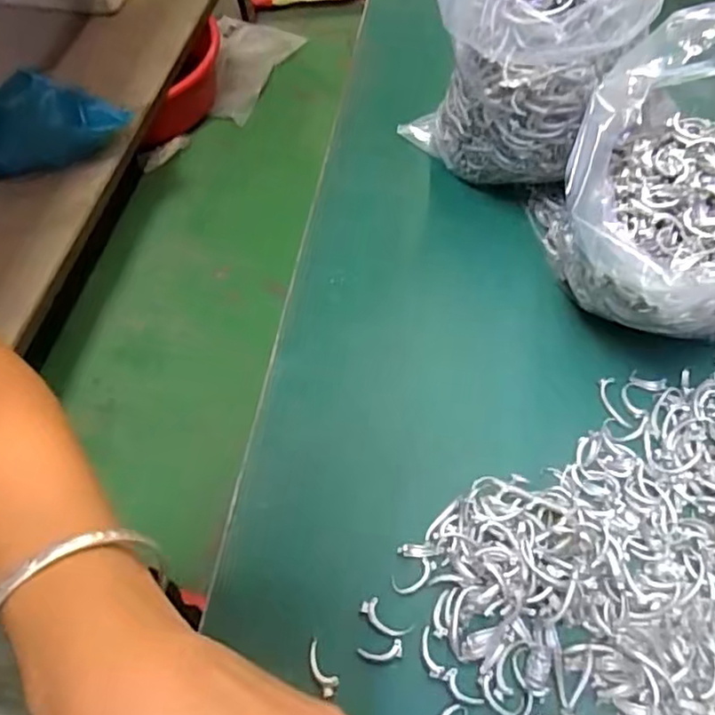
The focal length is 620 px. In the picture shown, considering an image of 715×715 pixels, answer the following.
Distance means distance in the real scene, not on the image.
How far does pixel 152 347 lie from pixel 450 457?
1.034 meters

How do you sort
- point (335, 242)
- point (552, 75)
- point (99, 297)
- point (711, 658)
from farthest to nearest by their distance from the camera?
point (99, 297) > point (335, 242) > point (552, 75) > point (711, 658)

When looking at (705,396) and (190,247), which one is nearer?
(705,396)

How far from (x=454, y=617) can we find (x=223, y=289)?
1.071 metres

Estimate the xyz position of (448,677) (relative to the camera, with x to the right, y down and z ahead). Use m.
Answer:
(0.041, 0.137, 0.284)

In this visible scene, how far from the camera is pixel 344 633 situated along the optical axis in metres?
0.295

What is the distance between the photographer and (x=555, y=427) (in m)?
0.333

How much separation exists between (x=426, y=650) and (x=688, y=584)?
0.125 m

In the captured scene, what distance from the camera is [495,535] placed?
11.96 inches

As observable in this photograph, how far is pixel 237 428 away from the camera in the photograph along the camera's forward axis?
123.8cm

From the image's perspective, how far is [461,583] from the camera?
0.983ft

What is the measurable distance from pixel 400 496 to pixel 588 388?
0.122m

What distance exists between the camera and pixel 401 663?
0.945ft

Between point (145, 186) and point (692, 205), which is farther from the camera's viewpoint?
point (145, 186)

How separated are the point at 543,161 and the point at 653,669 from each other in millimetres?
263

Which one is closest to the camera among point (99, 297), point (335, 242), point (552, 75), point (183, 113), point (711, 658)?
point (711, 658)

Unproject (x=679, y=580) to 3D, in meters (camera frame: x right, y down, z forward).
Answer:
(0.150, 0.103, 0.291)

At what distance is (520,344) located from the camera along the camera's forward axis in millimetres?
360

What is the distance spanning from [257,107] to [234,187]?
0.240m

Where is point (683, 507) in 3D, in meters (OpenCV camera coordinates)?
(0.163, 0.074, 0.308)

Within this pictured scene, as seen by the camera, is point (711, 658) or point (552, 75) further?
point (552, 75)

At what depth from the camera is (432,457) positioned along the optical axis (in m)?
0.329

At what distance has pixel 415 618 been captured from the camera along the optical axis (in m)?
0.295
